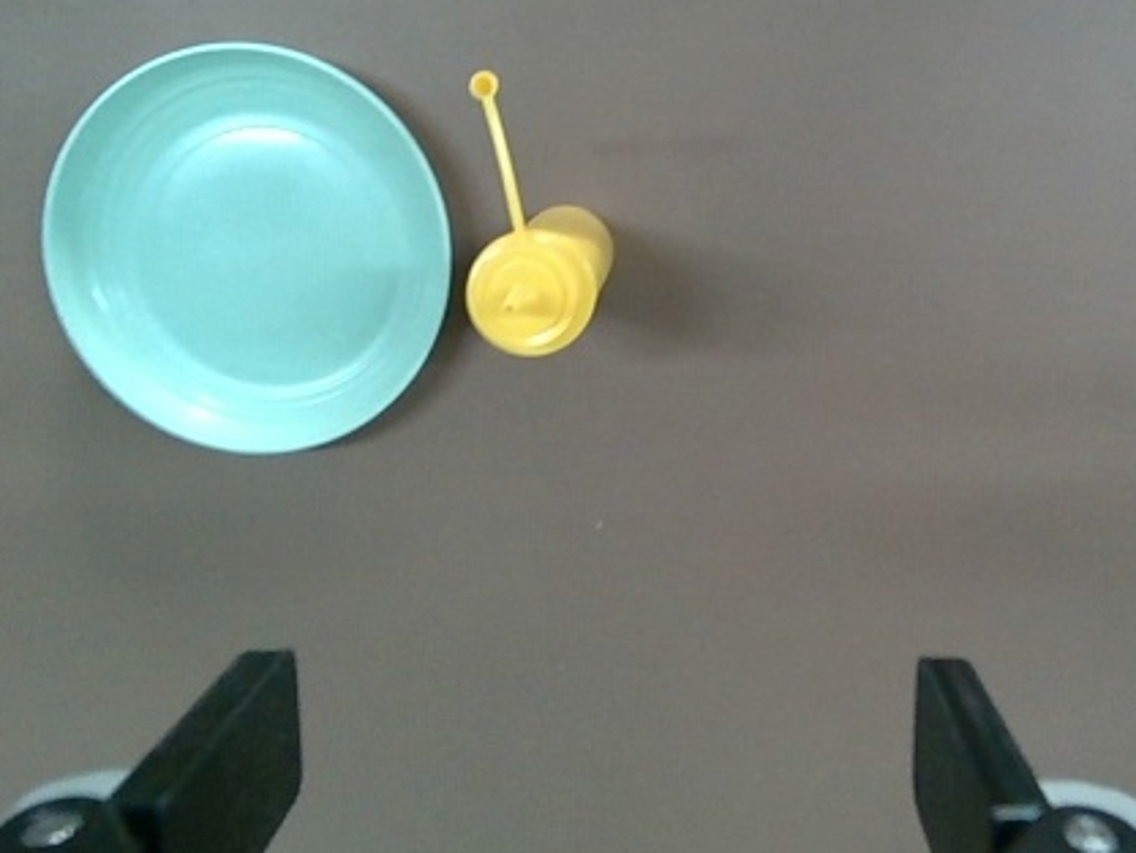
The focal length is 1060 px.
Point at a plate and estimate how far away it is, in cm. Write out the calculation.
Position in the image: (246, 222)
Edges: (246, 44), (246, 451)
Size in the image = 451 - 44 = 407 px
Physical size ~ 19.8 cm
Distance from the camera = focal length * physical size / size in the image = 1060 * 19.8 / 407 = 51.6 cm
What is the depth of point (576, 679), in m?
0.565
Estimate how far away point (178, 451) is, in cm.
54.8
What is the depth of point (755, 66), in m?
0.514
